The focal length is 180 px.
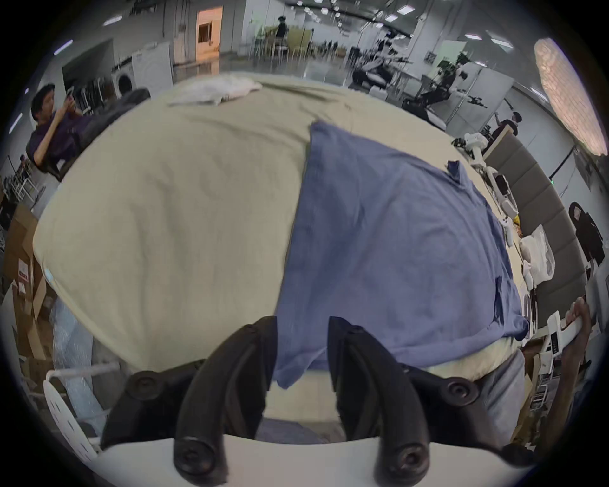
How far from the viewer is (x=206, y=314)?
5.88 inches

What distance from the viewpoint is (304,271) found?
0.191 meters

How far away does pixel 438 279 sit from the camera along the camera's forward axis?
8.86 inches

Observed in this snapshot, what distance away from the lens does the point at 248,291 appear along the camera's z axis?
169 mm

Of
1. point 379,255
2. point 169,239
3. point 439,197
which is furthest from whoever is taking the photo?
point 439,197

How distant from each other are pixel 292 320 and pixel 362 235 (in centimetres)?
13.8

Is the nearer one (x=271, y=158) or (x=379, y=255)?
(x=379, y=255)

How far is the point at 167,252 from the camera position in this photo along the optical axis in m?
0.165

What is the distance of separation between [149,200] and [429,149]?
74.8 cm

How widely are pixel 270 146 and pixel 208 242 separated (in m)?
0.198

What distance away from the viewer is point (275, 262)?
18.9cm

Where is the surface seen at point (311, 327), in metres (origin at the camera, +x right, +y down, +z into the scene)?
(0.006, 0.083, 0.166)

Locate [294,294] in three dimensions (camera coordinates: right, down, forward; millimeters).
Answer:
(-10, 51, 178)

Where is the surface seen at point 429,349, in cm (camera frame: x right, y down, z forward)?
(16.4, 13.9, 17.3)

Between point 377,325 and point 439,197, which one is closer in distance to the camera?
point 377,325

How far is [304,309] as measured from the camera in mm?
173

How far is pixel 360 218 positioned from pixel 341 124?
292 mm

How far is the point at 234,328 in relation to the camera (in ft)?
0.496

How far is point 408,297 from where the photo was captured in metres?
0.201

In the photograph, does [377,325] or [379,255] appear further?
[379,255]

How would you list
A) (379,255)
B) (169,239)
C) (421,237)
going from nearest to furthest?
(169,239), (379,255), (421,237)

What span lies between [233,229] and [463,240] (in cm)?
43.0

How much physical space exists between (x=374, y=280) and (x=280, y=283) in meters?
0.110
